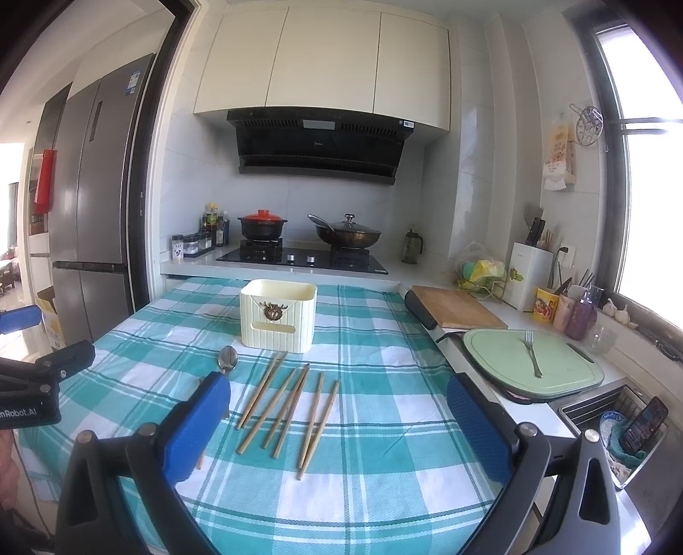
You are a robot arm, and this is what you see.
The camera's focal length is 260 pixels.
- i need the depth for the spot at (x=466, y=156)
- roughly 94 centimetres
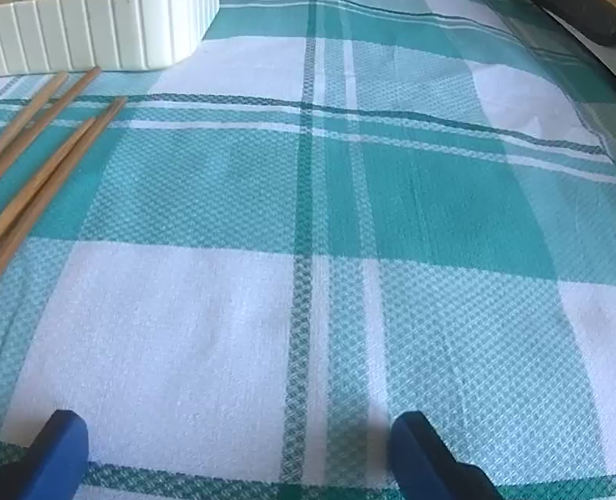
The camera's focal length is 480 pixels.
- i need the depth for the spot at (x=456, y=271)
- roughly 16 centimetres
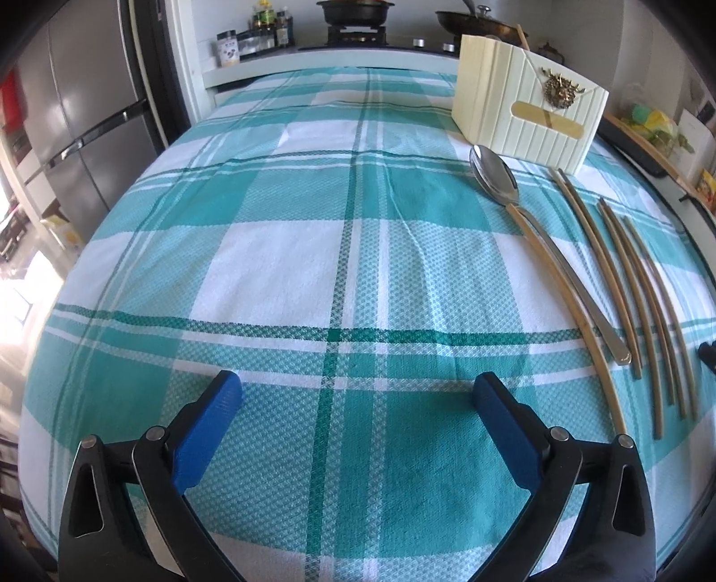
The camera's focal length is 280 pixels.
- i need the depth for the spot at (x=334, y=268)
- roughly 15 centimetres
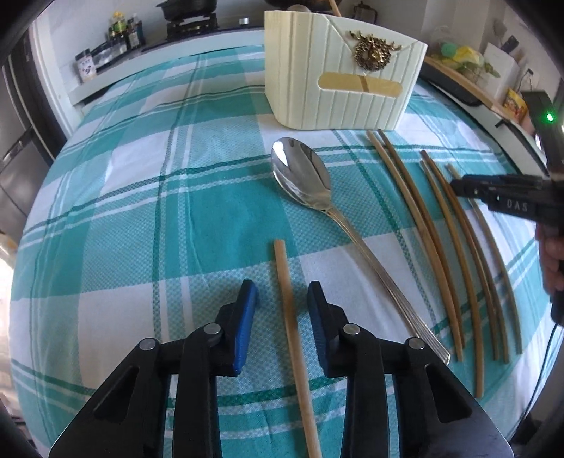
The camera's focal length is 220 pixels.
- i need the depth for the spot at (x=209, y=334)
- roughly 7 centimetres
